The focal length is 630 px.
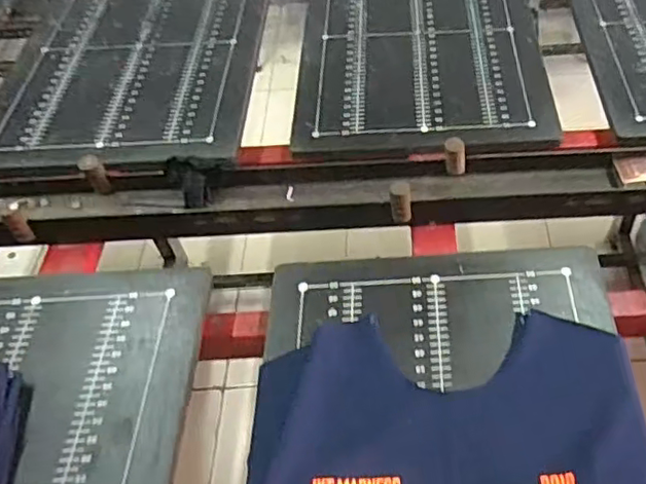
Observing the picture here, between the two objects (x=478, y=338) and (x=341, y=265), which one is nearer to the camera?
(x=478, y=338)

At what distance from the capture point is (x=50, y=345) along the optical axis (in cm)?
79.8

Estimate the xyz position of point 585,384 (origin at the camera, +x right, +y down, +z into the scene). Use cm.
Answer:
(27.7, 15.1, 62.4)

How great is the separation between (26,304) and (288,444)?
39.9 centimetres

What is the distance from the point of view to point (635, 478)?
0.554 meters

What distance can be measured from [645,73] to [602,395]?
0.612 metres

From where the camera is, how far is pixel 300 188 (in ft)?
3.024

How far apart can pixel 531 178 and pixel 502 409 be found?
36.3 centimetres

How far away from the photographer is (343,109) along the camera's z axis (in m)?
1.007

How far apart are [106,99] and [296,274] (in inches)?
20.45

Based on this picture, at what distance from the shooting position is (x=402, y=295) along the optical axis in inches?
29.75

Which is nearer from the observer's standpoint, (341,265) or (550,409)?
(550,409)

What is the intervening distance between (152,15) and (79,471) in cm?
87.6

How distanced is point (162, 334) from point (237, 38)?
2.045 ft

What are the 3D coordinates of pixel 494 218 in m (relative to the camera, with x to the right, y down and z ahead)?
(0.235, -0.032, 0.836)

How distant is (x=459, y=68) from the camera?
1.044 m

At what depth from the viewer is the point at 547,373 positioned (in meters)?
0.650

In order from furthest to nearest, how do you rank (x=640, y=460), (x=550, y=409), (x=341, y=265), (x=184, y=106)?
(x=184, y=106) > (x=341, y=265) > (x=550, y=409) > (x=640, y=460)

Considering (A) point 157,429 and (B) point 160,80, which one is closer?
(A) point 157,429

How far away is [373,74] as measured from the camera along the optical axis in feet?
3.474

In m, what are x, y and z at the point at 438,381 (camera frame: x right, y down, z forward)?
(0.129, 0.153, 0.677)

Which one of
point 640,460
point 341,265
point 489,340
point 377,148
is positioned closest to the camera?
point 640,460

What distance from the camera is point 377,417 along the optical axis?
662 millimetres
